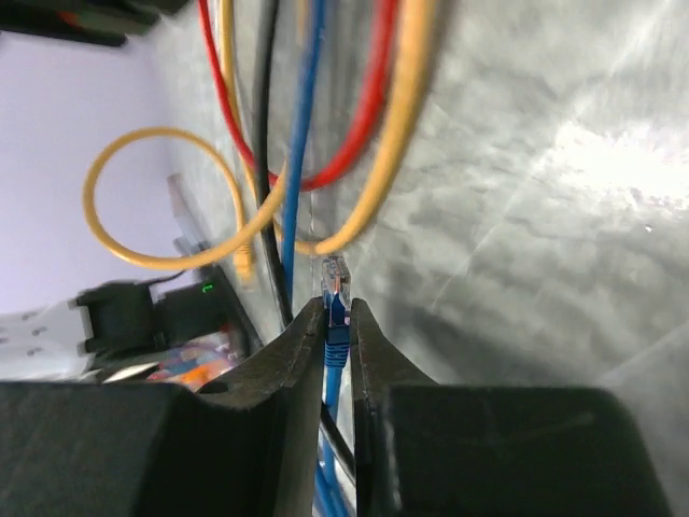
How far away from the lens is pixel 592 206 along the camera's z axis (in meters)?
0.080

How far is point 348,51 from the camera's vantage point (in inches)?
5.55

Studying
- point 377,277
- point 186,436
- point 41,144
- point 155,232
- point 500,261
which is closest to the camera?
point 186,436

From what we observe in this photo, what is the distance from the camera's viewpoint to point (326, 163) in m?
0.176

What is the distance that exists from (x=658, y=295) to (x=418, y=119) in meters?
0.073

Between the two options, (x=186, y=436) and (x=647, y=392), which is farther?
(x=647, y=392)

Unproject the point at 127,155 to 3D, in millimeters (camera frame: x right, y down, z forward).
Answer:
(-345, -154, 643)

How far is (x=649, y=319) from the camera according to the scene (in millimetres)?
76

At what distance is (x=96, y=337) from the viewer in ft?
1.319

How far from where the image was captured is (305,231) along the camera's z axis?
21.8 centimetres

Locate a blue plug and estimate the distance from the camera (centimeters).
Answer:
[336, 299], 12.1 centimeters

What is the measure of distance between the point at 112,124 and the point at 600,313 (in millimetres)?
693

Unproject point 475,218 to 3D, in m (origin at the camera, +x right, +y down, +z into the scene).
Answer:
(0.031, -0.010, 0.108)

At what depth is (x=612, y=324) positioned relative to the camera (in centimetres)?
8.3

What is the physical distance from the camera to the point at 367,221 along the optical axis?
0.157 meters

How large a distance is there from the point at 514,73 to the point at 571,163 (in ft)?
0.074

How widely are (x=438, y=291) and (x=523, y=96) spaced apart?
6.2 cm

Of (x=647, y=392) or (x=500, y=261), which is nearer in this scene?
(x=647, y=392)
